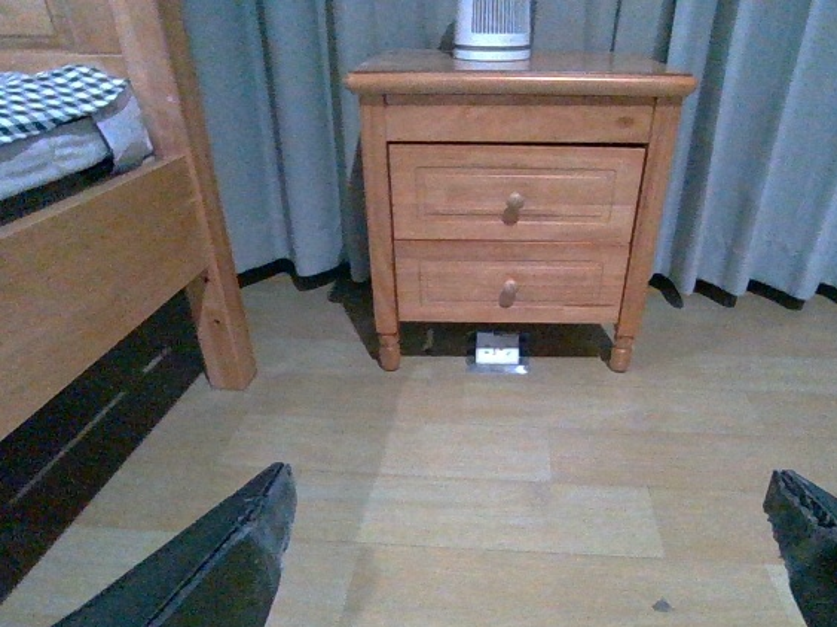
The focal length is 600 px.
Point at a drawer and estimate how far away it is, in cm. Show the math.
Pixel: (457, 192)
Edges: (391, 191), (637, 195)
Apparent span = sqrt((637 - 391)**2 + (195 - 191)**2) = 246 px
Actual span ~ 36.1 cm
Distance = focal length * actual span / apparent span = 600 * 36.1 / 246 = 88.0 cm
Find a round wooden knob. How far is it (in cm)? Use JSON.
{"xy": [507, 297], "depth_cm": 94.3}
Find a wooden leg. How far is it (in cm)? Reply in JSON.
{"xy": [388, 340], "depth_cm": 100.6}
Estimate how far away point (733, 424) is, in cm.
95.2
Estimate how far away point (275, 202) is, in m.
1.209
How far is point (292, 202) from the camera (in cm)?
115.5
